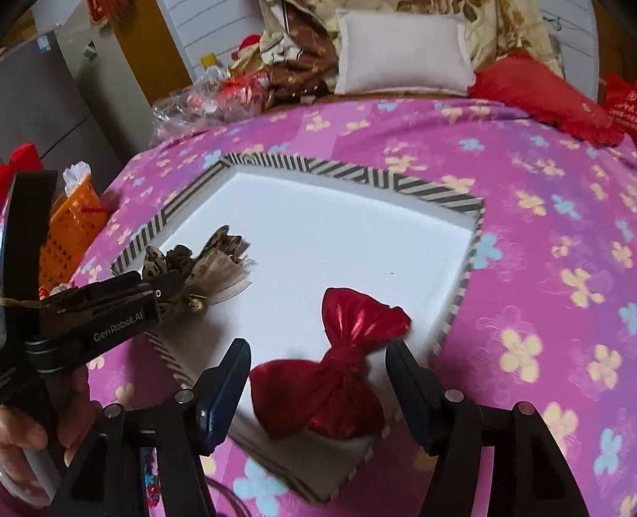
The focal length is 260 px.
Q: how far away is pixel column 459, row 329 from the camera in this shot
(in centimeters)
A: 15.3 cm
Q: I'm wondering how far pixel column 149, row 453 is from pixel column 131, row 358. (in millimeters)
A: 102 mm
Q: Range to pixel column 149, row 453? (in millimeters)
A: 131 mm
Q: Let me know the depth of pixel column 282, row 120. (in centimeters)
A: 49.8 cm
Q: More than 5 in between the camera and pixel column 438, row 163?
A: yes
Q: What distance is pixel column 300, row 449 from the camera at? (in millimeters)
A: 125 mm
